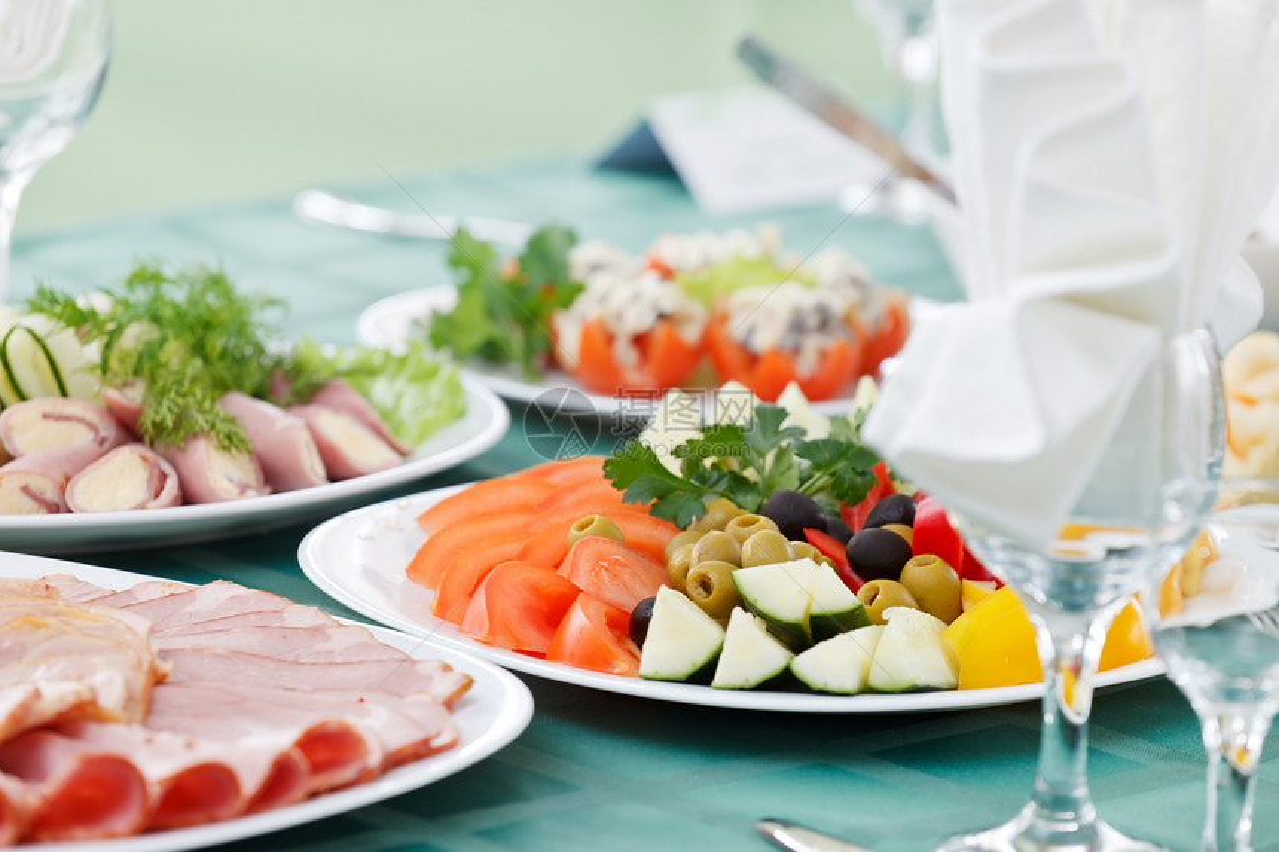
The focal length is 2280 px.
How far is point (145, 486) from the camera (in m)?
0.776
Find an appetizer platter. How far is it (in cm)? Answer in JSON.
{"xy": [710, 579], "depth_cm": 67.4}
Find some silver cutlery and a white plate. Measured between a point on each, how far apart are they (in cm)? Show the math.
Silver cutlery: at (403, 222), depth ≈ 139.2 cm
White plate: at (405, 604), depth ≈ 71.2 cm
Offset in the image plane ≈ 19.3 cm
Depth offset = 139.2 − 71.2 = 68.0 cm
Straight-line distance = √(offset in the image plane² + depth offset²) = √(19.3² + 68.0²) = 70.7 cm
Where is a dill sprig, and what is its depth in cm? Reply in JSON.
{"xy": [176, 347], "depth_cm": 82.1}
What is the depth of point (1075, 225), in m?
0.524
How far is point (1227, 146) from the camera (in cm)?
56.3
